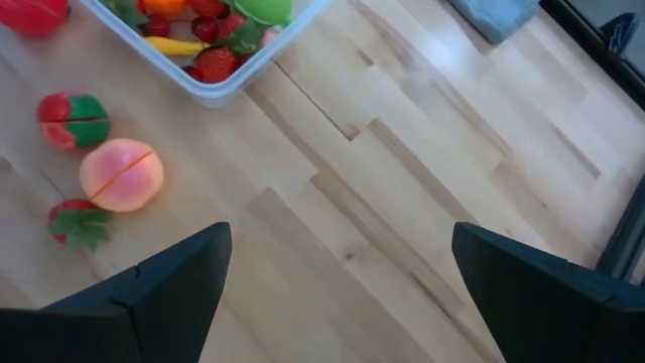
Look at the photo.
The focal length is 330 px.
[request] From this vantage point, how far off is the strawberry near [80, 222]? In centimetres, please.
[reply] 22.1
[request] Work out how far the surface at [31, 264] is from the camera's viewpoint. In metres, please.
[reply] 0.232
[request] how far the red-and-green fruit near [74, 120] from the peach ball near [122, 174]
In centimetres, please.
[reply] 5.6
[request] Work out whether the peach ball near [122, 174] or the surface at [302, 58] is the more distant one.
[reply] surface at [302, 58]
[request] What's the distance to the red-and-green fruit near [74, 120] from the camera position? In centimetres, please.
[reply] 22.9
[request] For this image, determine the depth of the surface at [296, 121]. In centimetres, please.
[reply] 31.2
